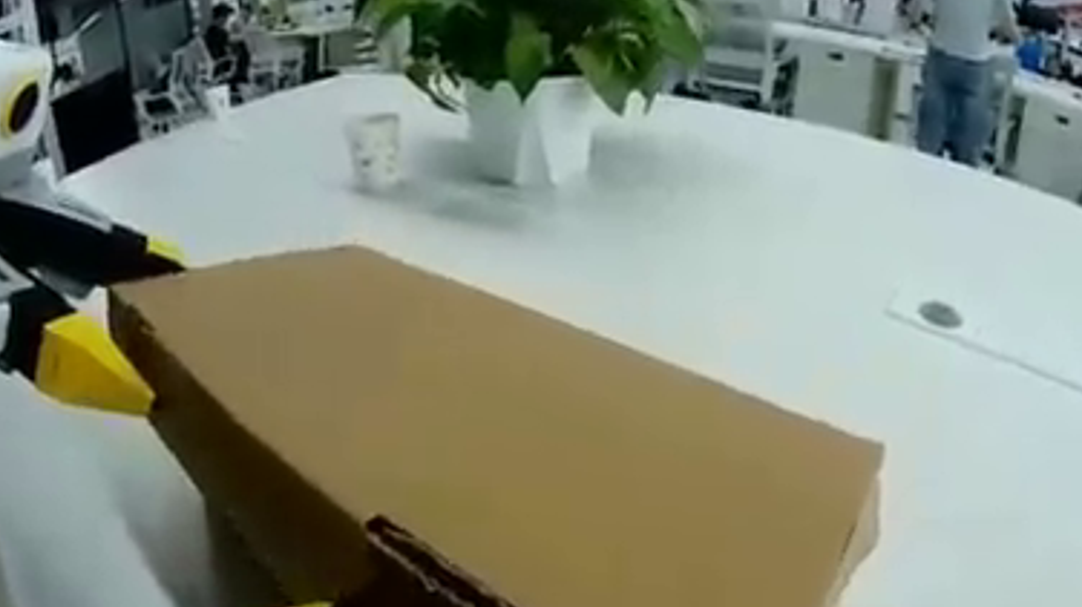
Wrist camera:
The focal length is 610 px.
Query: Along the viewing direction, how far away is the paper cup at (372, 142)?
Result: 665mm
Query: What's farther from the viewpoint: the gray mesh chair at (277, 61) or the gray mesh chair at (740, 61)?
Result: The gray mesh chair at (277, 61)
